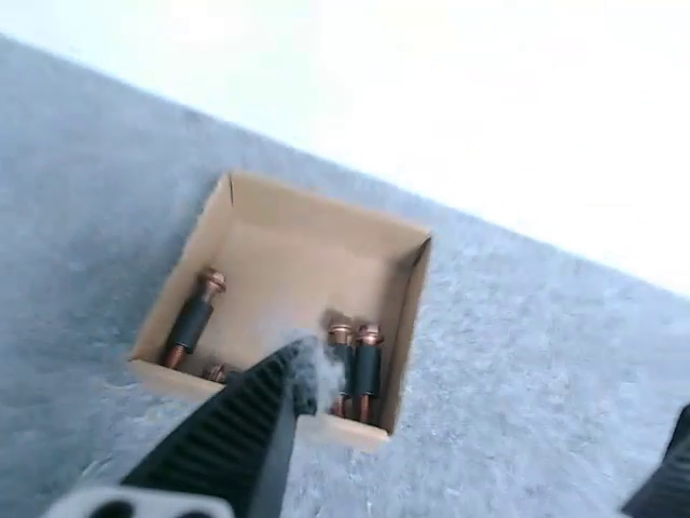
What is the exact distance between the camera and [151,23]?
36.3 centimetres

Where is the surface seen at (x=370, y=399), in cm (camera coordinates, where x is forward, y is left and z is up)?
(31.6, -0.9, -9.1)

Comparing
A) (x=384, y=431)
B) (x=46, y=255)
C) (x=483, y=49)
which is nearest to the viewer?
(x=384, y=431)

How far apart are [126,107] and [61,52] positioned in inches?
2.86

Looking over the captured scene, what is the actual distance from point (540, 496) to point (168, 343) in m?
0.259

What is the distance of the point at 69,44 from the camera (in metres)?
0.406

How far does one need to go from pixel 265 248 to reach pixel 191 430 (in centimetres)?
28.7

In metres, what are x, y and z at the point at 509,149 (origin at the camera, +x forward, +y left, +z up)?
(0.356, -0.112, 0.081)

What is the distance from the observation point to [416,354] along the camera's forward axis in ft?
1.153

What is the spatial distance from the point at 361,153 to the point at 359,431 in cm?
22.9

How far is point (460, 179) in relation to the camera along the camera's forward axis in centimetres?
39.7

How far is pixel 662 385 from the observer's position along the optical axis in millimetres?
369

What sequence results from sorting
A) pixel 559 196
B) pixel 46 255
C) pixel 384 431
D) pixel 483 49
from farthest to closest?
1. pixel 559 196
2. pixel 46 255
3. pixel 483 49
4. pixel 384 431

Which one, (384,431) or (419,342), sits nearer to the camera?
(384,431)

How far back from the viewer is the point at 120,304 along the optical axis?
1.093 feet

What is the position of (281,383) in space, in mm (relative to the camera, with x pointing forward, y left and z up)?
(110, 17, -28)

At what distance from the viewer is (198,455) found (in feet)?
0.280

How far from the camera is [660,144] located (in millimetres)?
315

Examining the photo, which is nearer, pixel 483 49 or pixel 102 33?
pixel 483 49

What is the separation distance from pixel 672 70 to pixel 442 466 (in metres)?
0.273

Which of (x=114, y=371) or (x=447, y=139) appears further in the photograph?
(x=447, y=139)

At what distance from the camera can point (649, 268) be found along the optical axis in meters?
0.411

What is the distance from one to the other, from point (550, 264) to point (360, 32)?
23.9 cm
